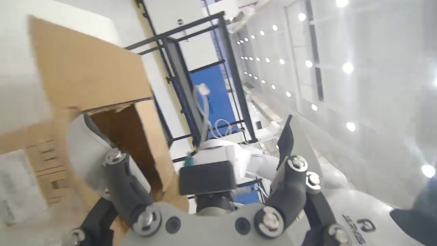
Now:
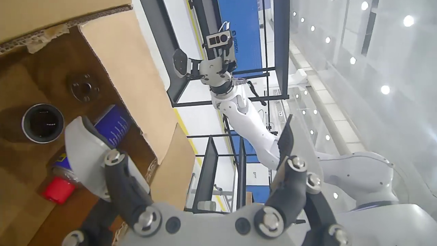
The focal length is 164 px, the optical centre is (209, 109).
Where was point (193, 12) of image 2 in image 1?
[170, 85]
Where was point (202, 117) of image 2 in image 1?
hidden
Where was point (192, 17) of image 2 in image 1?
[171, 89]
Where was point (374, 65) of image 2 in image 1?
[332, 107]
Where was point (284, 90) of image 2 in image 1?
[252, 134]
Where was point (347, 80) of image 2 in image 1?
[316, 123]
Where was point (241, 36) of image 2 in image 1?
[213, 100]
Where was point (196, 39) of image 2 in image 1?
[176, 106]
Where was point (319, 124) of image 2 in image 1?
hidden
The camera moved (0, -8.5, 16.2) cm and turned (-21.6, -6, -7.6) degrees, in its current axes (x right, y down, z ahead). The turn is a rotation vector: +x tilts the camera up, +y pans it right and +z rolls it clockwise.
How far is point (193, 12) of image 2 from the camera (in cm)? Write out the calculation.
Same point in image 1: (170, 85)
Lens distortion: small
Corrected for the turn = (170, 85) rotated by (21.6, 6, 7.6) degrees = (192, 11)
Shift in x = 192 - 193 = -1 px, too small to triangulate
Depth by eye ≈ 271.7 cm
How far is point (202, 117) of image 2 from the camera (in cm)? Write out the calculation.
Same point in image 1: hidden, so can't triangulate
Depth by eye ≈ 272.8 cm
